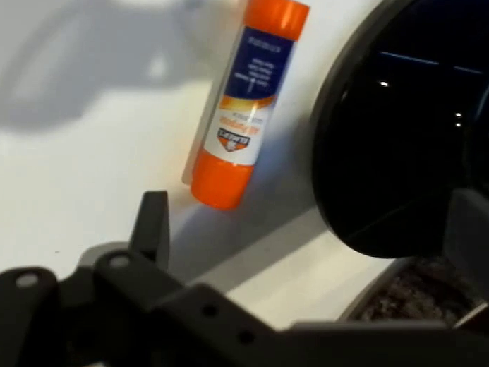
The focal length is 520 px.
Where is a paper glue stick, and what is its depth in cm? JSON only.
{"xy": [243, 99], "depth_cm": 24.0}
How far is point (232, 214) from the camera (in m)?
0.30
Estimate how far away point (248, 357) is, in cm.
8.0
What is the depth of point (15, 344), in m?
0.09
